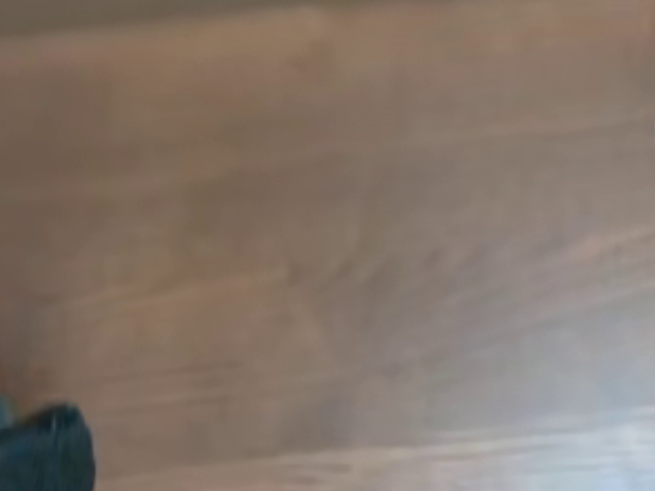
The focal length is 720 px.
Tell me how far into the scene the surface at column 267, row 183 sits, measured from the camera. 54 cm
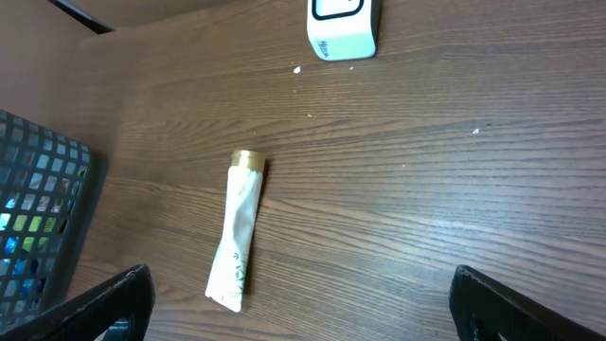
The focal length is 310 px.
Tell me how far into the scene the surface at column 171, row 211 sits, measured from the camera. 53 cm
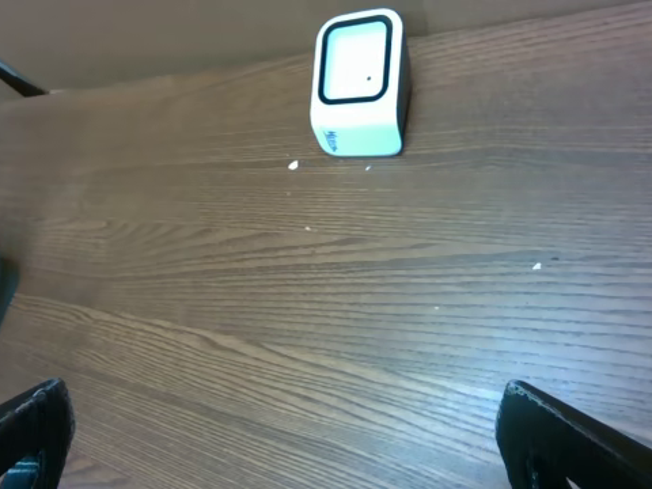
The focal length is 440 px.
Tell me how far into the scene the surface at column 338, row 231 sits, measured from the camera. 46 cm
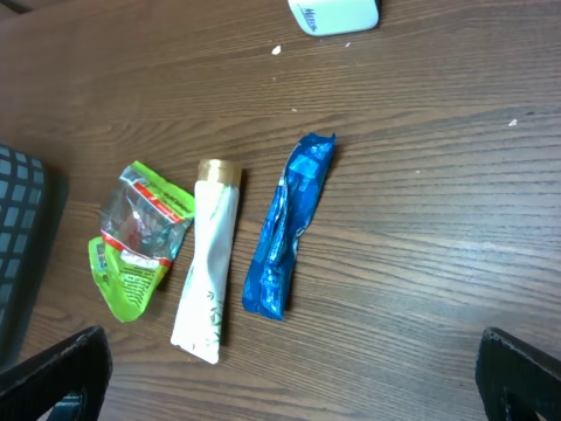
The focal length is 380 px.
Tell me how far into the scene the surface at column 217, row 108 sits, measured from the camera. 48 cm
